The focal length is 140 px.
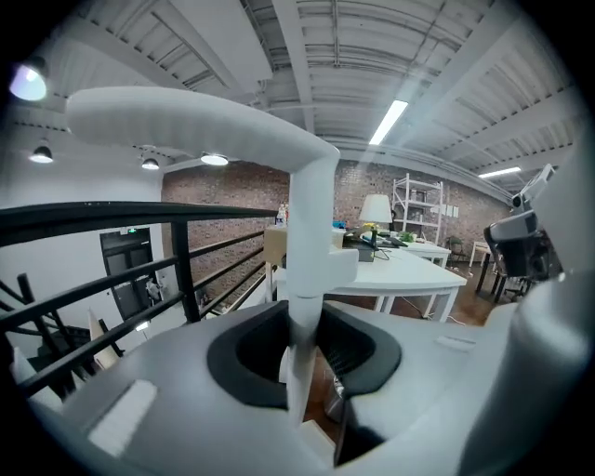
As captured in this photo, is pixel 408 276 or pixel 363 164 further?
pixel 363 164

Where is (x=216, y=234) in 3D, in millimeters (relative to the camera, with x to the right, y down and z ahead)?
(-2416, 16, 3782)

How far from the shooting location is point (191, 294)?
1.789ft

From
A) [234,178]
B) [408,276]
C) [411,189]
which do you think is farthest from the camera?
[234,178]

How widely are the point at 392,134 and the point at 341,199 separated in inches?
75.77

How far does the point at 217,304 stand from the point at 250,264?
3.05m

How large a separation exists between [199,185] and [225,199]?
3.735 feet

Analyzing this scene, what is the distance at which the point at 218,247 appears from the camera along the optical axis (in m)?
0.76

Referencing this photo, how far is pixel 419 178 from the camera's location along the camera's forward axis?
2845 millimetres

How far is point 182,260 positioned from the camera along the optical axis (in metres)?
0.51

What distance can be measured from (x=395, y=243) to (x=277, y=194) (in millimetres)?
2882

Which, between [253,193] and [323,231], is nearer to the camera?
[323,231]

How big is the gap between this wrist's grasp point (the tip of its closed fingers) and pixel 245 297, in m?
1.27

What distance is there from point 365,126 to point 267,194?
2793 millimetres

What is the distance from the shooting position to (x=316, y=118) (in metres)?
2.40

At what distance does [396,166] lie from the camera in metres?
2.91

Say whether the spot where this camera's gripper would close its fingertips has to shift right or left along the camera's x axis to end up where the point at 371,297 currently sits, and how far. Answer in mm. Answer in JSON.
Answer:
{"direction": "right", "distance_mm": 950}

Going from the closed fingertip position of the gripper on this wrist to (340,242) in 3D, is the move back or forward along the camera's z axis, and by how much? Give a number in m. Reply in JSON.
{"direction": "forward", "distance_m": 0.451}

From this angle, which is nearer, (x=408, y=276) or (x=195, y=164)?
(x=408, y=276)

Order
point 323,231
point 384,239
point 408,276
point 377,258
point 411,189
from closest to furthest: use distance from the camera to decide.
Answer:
point 323,231, point 408,276, point 377,258, point 384,239, point 411,189

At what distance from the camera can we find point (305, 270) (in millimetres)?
82

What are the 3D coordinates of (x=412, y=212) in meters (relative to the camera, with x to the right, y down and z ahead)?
(2.685, -0.514, 2.759)

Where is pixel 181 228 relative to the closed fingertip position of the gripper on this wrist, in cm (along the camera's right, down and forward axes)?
(-50.7, -7.9, 39.0)

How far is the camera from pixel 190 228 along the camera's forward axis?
388.7cm

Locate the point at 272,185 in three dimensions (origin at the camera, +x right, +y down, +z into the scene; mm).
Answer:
(-644, -1233, 3403)

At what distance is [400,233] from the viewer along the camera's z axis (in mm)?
1452

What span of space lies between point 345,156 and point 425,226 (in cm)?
273.1
